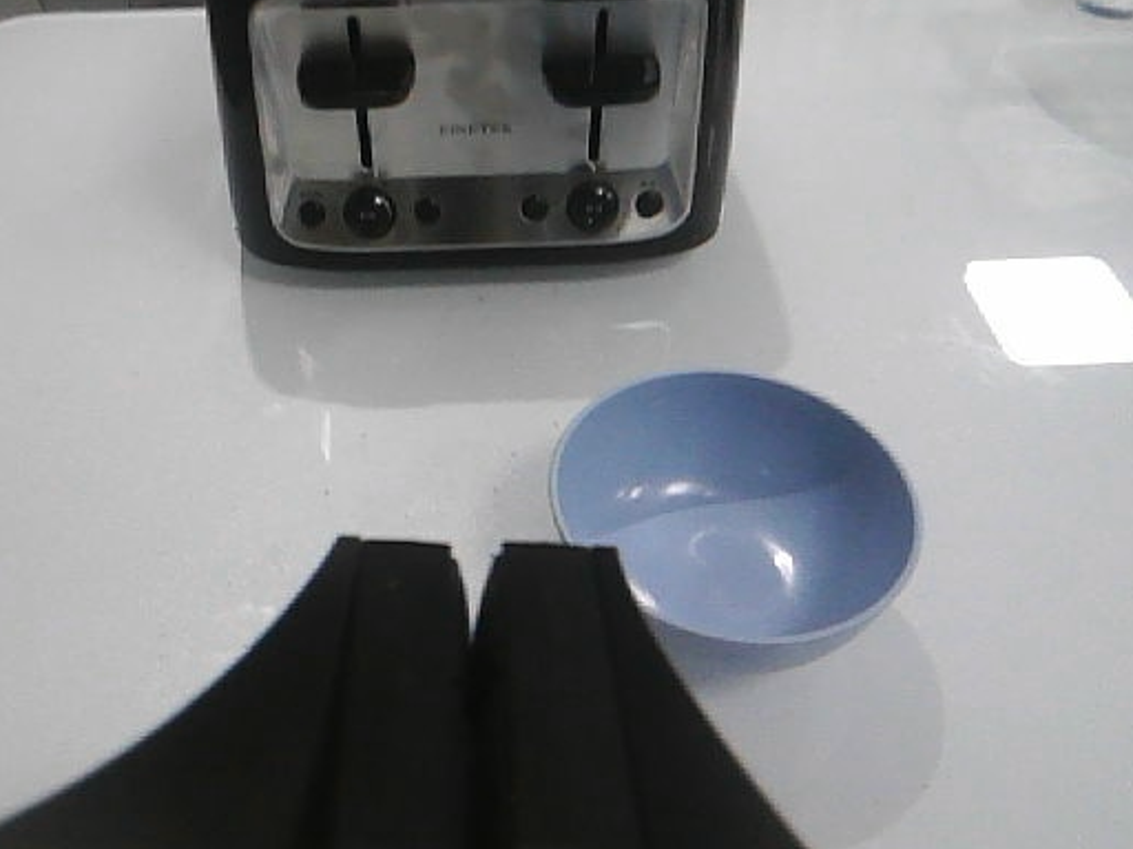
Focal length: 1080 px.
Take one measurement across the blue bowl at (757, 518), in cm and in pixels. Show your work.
True span ≈ 13.1 cm
Opposite edges: (562, 438), (903, 574)
Span in pixels = √((903 - 562)² + (574 - 438)²) = 367 px
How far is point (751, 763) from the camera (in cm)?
38.5
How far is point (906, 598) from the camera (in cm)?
43.5
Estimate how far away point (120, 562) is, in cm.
45.4
